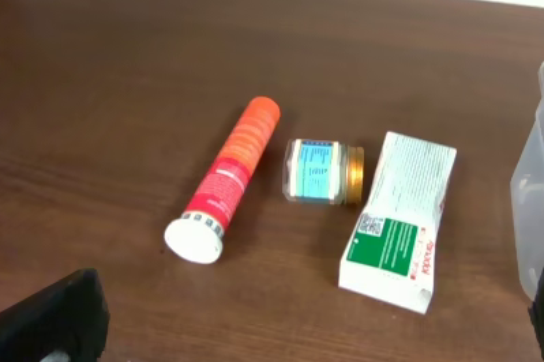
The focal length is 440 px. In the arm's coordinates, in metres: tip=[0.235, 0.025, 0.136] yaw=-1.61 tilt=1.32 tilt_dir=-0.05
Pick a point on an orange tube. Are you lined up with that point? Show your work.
Orange tube: pixel (228, 173)
Where the gripper would land if it went straight down: below the picture
Error right in the picture ≈ -0.055 m
Error up in the picture ≈ 0.150 m
Picture right, in the arm's axes = (cos(yaw), sin(yaw)) = (cos(-1.61), sin(-1.61)) = (-0.039, -0.999)
Picture up, in the arm's axes = (-sin(yaw), cos(yaw)) = (0.999, -0.039)
Move = error right · picture right + error up · picture up = -0.055 · (-0.039, -0.999) + 0.150 · (0.999, -0.039) = (0.152, 0.049) m
New position = tip + move = (0.235, 0.025) + (0.152, 0.049) = (0.387, 0.074) m
Distance to move = √(0.152² + 0.049²) = 0.160 m
Lined up (within 0.02 m)? 0.160 ≥ 0.02, so no
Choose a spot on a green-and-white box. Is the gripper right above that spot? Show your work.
Green-and-white box: pixel (401, 222)
Where the gripper would land if it went straight down: below the picture
Error right in the picture ≈ 0.053 m
Error up in the picture ≈ 0.112 m
Picture right, in the arm's axes = (cos(yaw), sin(yaw)) = (cos(-1.61), sin(-1.61)) = (-0.039, -0.999)
Picture up, in the arm's axes = (-sin(yaw), cos(yaw)) = (0.999, -0.039)
Move = error right · picture right + error up · picture up = 0.053 · (-0.039, -0.999) + 0.112 · (0.999, -0.039) = (0.110, -0.057) m
New position = tip + move = (0.235, 0.025) + (0.110, -0.057) = (0.345, -0.032) m
Distance to move = √(0.110² + (-0.057)²) = 0.124 m
Lined up (within 0.02 m)? 0.124 ≥ 0.02, so no
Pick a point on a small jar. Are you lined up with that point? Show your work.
Small jar: pixel (323, 172)
Where the gripper would land if it went straight down: below the picture
Error right in the picture ≈ 0.006 m
Error up in the picture ≈ 0.148 m
Picture right, in the arm's axes = (cos(yaw), sin(yaw)) = (cos(-1.61), sin(-1.61)) = (-0.039, -0.999)
Picture up, in the arm's axes = (-sin(yaw), cos(yaw)) = (0.999, -0.039)
Move = error right · picture right + error up · picture up = 0.006 · (-0.039, -0.999) + 0.148 · (0.999, -0.039) = (0.148, -0.012) m
New position = tip + move = (0.235, 0.025) + (0.148, -0.012) = (0.383, 0.013) m
Distance to move = √(0.148² + (-0.012)²) = 0.148 m
Lined up (within 0.02 m)? 0.148 ≥ 0.02, so no
